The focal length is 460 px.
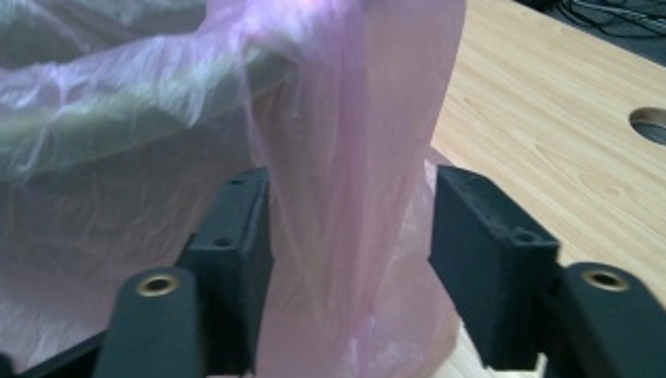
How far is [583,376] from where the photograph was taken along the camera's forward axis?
0.064m

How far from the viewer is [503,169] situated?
35.0cm

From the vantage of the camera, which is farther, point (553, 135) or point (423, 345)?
point (553, 135)

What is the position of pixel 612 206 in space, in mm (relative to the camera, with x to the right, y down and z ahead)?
(194, 12, 325)

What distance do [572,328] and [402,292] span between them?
21.0cm

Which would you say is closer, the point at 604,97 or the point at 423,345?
the point at 423,345

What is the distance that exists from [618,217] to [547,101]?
0.418ft

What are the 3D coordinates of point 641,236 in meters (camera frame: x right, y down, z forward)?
(0.203, 0.031, 0.309)

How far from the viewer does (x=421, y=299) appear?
26.8 cm

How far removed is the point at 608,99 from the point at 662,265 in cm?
17.2

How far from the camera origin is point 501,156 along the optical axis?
0.359m

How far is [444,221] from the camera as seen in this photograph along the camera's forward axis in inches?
3.77

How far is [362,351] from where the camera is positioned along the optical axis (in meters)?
0.240

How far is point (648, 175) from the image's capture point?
34.5 centimetres

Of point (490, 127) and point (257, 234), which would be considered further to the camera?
point (490, 127)

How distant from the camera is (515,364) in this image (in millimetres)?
78

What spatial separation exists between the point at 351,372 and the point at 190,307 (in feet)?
0.635

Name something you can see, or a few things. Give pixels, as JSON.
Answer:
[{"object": "bag", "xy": [364, 129]}]
